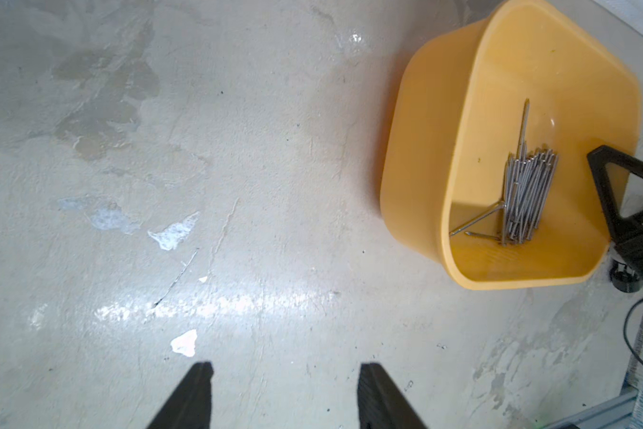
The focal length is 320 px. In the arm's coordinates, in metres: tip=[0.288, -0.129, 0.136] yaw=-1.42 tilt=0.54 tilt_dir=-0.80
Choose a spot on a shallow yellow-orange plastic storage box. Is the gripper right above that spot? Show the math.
Shallow yellow-orange plastic storage box: at (521, 55)
Where the gripper would land: (206, 253)
Offset right in the picture ~ 0.239 m
Offset up in the picture ~ 0.127 m
Picture right, in the arm's axes = (cos(yaw), sin(yaw)) = (cos(-1.42), sin(-1.42)) = (0.150, -0.989)
Picture up, in the arm's axes = (-sin(yaw), cos(yaw)) = (0.989, 0.150)
Move = offset right * picture right + offset up * picture up = 0.239 * (0.150, -0.989) + 0.127 * (0.989, 0.150) = (0.161, -0.217) m
Goal = tip + move = (0.288, -0.129) + (0.161, -0.217) = (0.449, -0.346) m
Distance to move = sqrt(0.161**2 + (-0.217)**2) = 0.270 m
Lined up (within 0.02 m)? 0.270 >= 0.02, so no
